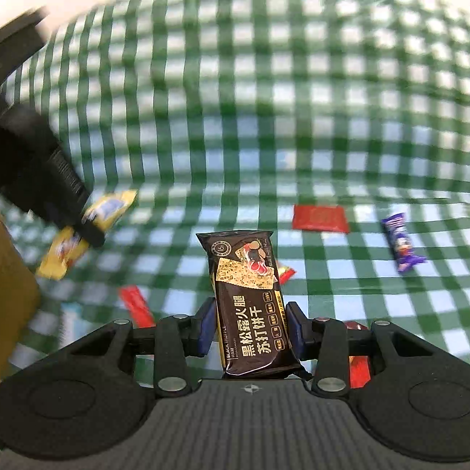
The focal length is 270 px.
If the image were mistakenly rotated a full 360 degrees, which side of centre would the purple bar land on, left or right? Right
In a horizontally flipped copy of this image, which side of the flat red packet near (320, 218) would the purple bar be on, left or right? Left
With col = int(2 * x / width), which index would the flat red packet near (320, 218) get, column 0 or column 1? Column 1
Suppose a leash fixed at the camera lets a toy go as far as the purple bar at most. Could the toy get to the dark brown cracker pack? Yes
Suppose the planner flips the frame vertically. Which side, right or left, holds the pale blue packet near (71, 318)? Left
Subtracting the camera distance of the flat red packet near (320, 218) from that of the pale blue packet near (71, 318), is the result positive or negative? Negative
